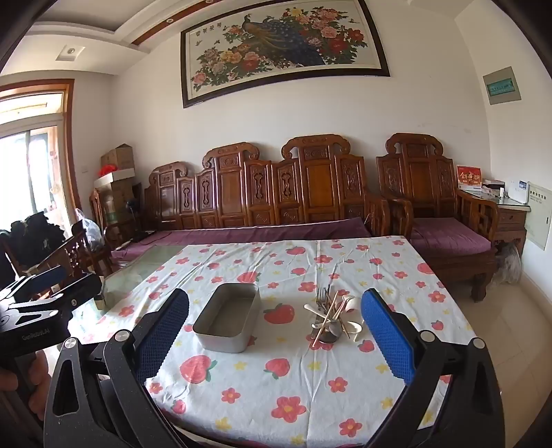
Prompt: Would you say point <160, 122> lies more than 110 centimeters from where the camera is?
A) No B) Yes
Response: B) Yes

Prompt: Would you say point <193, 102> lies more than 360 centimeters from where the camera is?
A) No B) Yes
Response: A) No

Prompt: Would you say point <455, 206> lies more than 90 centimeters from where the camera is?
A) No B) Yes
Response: B) Yes

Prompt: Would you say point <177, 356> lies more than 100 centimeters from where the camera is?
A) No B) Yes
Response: A) No

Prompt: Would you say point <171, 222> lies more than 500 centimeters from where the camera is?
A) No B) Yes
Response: A) No

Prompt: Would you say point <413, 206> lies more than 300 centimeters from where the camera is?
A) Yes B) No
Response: B) No

